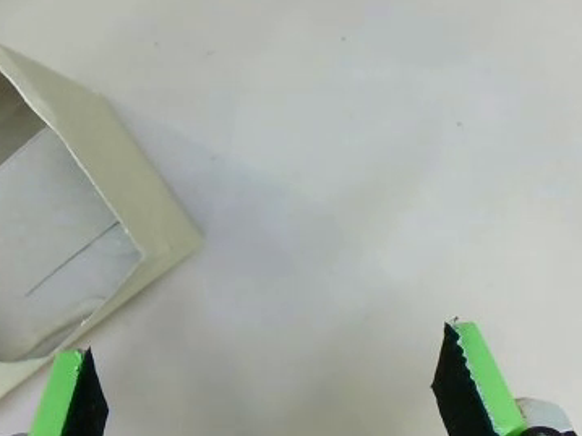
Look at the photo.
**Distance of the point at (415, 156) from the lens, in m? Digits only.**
0.240

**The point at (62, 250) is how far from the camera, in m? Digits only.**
0.249

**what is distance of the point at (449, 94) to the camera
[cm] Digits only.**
24.0

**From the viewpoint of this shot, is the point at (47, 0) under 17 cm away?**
no

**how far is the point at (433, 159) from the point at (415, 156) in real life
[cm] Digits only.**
0.8

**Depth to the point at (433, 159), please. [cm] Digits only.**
24.0

